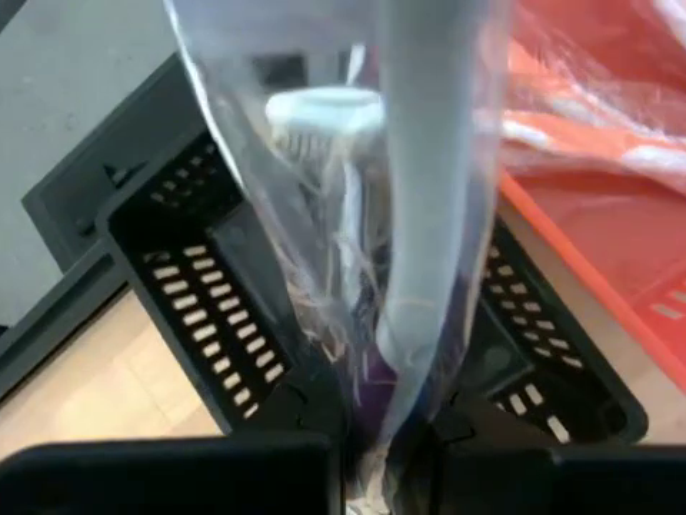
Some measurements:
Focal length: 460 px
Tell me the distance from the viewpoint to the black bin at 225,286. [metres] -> 0.202 m
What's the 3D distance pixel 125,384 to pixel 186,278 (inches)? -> 3.2 in
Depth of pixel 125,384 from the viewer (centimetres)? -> 22.5 cm
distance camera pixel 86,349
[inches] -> 9.0 in
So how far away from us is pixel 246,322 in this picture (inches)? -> 7.8 in
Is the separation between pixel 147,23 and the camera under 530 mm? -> no
